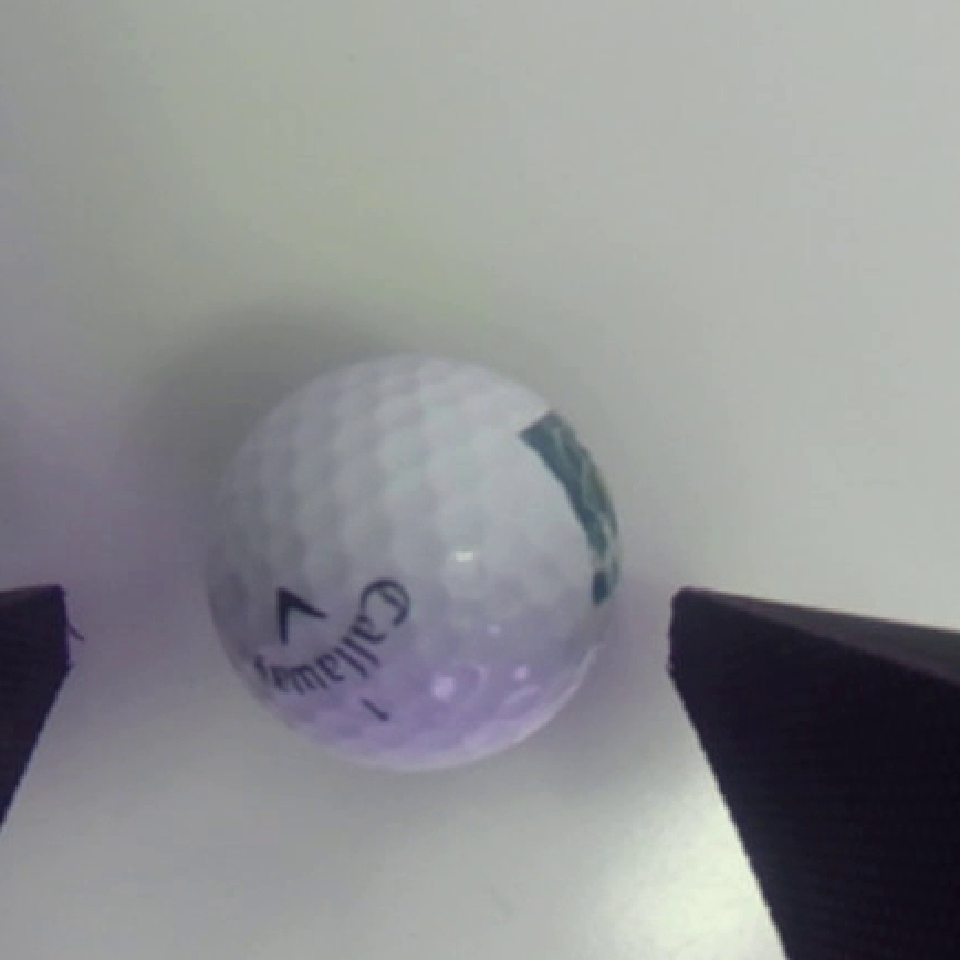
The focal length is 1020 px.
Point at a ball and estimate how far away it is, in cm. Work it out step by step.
Position in the image: (410, 560)
Edge pixels: (376, 765), (452, 358)
Apparent size = sqrt((452 - 376)**2 + (765 - 358)**2) = 414 px
True size ~ 4.1 cm
Depth = focal length * true size / apparent size = 1020 * 4.1 / 414 = 10.1 cm
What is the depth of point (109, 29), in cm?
13.7
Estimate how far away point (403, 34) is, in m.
0.138
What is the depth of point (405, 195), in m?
0.134
